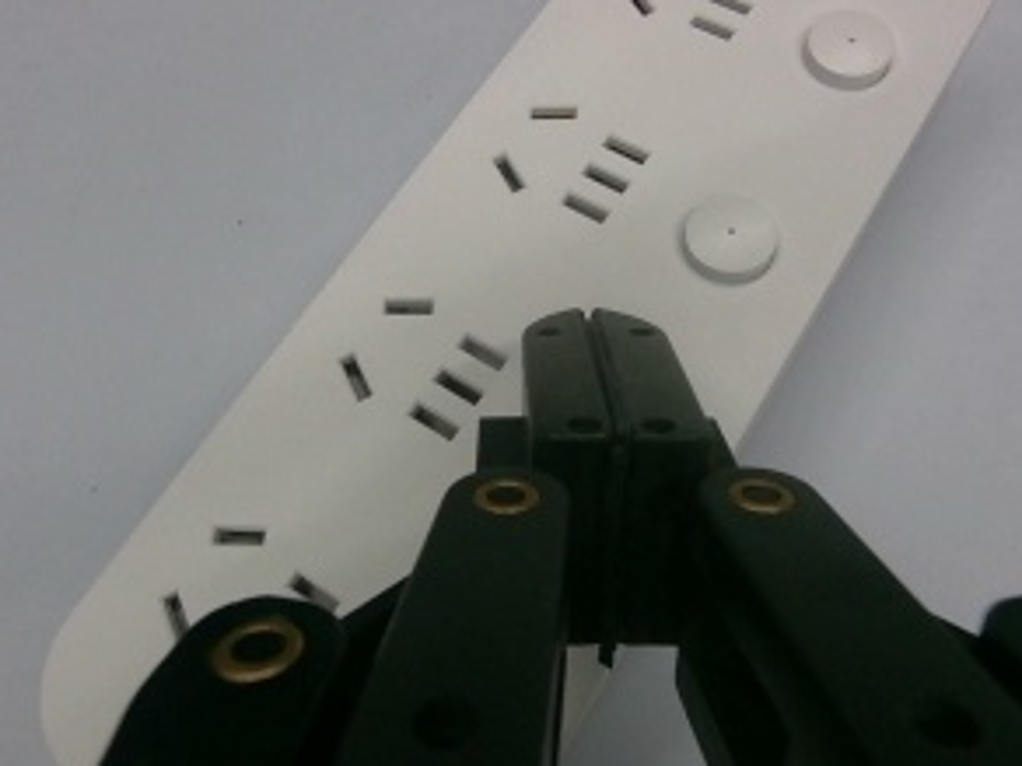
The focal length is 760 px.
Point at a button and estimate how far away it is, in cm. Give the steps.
Location: (729, 236)
Endpoints: (684, 239), (775, 239)
Size in pixels = 775 - 684 = 91 px
Real size ≈ 1.4 cm
Distance from the camera = focal length × real size / size in pixels = 760 × 1.4 / 91 = 11.7 cm
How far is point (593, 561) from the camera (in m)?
0.084
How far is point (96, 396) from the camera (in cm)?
15.1
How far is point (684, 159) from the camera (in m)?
0.124
